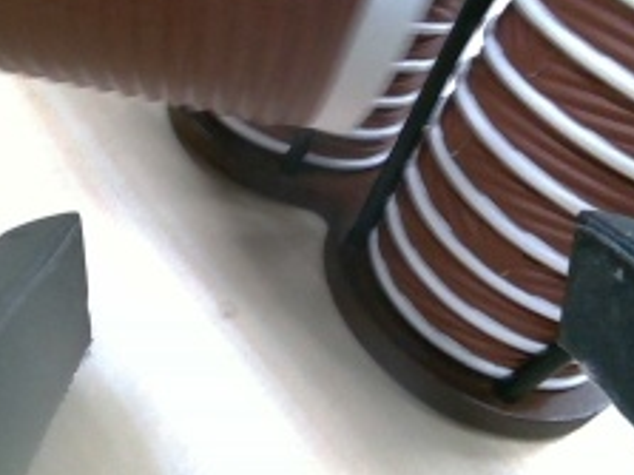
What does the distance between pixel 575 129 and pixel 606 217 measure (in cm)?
5.0

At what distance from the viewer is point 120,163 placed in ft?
0.689

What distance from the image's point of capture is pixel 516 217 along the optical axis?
155mm

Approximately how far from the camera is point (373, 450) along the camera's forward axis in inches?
6.62

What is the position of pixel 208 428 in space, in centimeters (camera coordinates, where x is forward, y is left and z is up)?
(15.4, 2.7, -4.7)

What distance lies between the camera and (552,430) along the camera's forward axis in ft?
0.621

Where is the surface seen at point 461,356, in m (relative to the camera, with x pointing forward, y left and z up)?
(0.181, -0.041, -0.034)

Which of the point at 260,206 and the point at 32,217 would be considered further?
the point at 260,206

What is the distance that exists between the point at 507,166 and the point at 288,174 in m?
0.088

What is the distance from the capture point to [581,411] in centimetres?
19.1

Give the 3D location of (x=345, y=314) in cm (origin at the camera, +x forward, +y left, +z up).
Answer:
(19.6, -0.8, -2.4)

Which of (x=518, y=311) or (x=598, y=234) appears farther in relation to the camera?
(x=518, y=311)

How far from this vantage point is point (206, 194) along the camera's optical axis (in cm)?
21.4

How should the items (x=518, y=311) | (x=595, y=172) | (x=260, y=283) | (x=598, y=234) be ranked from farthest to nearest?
(x=260, y=283) → (x=518, y=311) → (x=595, y=172) → (x=598, y=234)

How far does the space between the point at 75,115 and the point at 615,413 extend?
21.3 cm

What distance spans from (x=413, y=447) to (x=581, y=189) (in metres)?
0.082

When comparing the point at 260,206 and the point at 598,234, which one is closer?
the point at 598,234

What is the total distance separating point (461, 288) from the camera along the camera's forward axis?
17.2 centimetres

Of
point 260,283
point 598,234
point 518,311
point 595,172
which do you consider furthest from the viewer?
point 260,283

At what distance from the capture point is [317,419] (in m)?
0.168

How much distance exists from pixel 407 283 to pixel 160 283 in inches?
2.86

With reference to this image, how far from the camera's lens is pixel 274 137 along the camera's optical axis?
21.9cm

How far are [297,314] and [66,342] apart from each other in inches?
4.20
